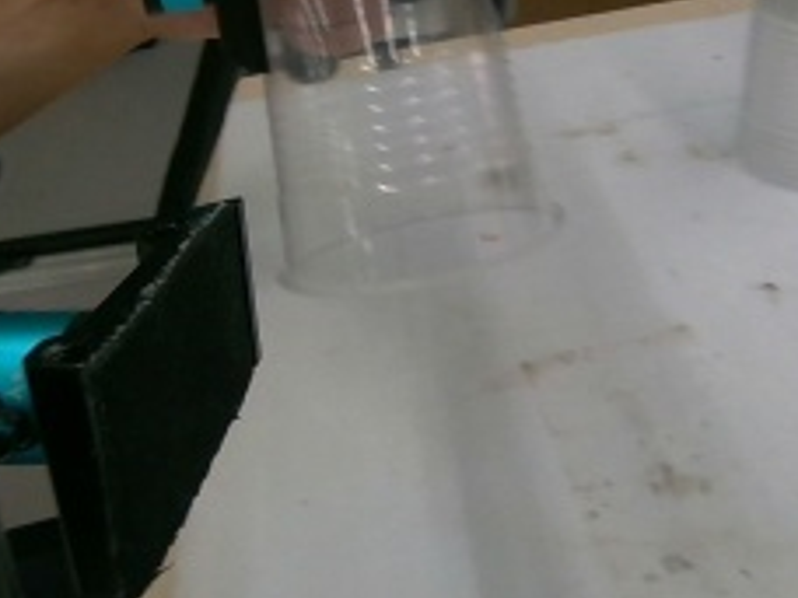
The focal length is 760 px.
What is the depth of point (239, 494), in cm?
27.9
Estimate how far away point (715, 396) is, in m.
0.295
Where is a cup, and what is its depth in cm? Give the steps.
Location: (414, 197)
Edge pixels: (271, 59), (500, 27)
Span in pixels = sqrt((500 - 271)^2 + (59 - 27)^2) = 231 px
True span: about 4.4 cm
Depth = focal length * true span / span in pixels = 760 * 4.4 / 231 = 14.5 cm
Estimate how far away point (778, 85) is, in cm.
38.0
